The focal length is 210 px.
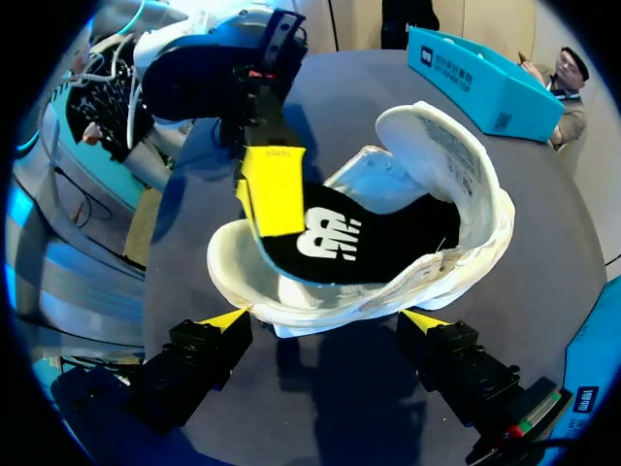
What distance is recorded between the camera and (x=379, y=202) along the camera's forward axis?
5.80 inches

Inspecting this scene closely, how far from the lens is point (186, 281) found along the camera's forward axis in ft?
0.74

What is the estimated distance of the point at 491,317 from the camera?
0.512 ft

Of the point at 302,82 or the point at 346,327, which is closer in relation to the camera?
the point at 346,327

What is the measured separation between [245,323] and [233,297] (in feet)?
0.06

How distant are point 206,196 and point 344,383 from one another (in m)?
0.32

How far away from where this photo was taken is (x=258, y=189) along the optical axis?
0.273ft

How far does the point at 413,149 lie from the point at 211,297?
0.821ft

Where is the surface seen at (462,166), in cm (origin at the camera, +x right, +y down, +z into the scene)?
(5.9, -3.1, 6.9)

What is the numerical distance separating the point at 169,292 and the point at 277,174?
0.27m

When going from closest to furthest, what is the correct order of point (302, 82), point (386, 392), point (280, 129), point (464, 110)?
point (280, 129)
point (386, 392)
point (464, 110)
point (302, 82)

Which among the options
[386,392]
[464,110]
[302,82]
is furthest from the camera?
[302,82]

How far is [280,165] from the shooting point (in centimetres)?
8.5

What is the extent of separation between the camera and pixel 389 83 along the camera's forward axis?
0.36m

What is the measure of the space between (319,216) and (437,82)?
0.51 m

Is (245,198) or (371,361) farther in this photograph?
(371,361)

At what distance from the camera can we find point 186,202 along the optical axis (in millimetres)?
287

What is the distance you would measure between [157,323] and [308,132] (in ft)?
1.26

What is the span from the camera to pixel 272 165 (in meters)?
0.08

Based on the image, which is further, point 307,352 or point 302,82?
point 302,82

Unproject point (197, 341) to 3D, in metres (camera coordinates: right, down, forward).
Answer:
(-0.049, 0.040, 0.061)

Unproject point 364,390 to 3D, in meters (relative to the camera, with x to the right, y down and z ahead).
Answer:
(0.038, 0.145, 0.154)

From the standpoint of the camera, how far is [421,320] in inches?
3.68
